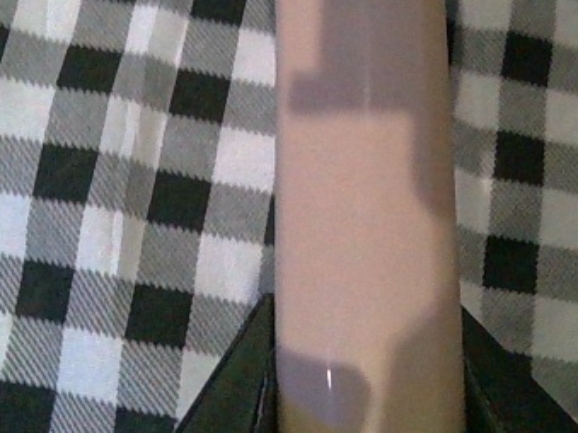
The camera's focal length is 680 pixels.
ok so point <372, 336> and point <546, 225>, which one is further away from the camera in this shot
Point <546, 225>

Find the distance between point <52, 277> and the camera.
0.116 metres

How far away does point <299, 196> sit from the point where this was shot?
0.090 metres

